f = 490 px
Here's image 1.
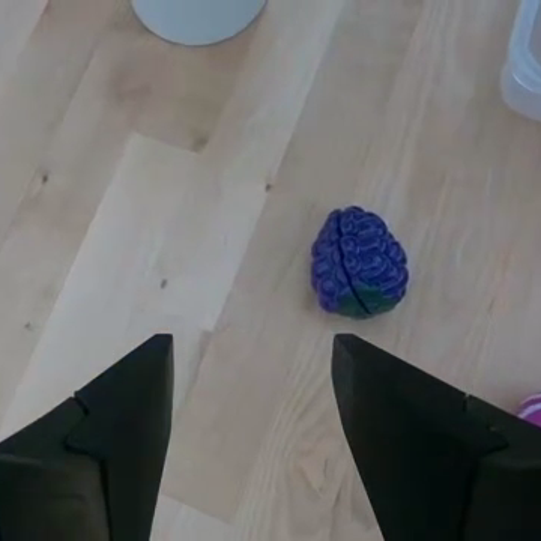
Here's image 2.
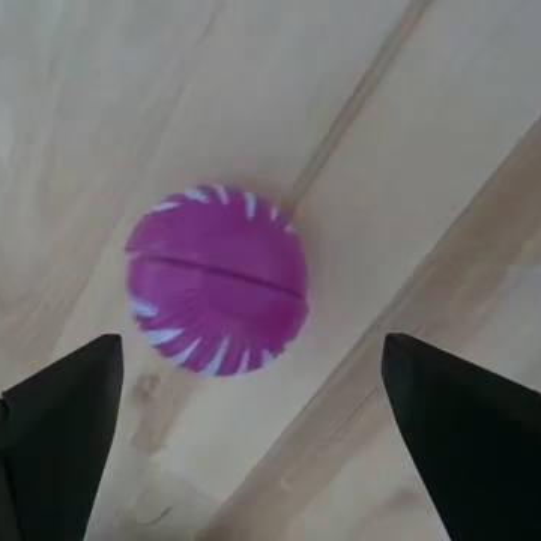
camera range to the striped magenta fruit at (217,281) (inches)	5
